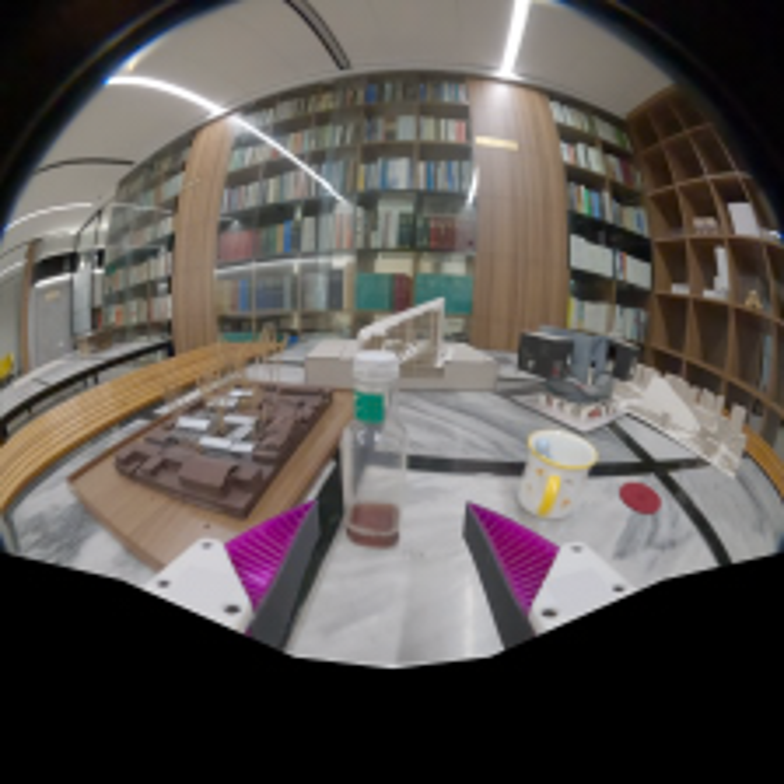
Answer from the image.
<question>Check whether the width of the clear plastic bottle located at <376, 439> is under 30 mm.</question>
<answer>no</answer>
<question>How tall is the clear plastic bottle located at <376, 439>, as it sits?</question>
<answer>about 204 mm</answer>
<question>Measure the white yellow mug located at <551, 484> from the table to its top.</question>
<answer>about 99 mm</answer>
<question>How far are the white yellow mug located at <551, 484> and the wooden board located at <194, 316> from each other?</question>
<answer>about 3250 mm</answer>
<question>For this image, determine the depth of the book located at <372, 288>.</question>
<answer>about 2239 mm</answer>
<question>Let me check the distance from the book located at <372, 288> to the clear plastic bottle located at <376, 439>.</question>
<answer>about 2136 mm</answer>
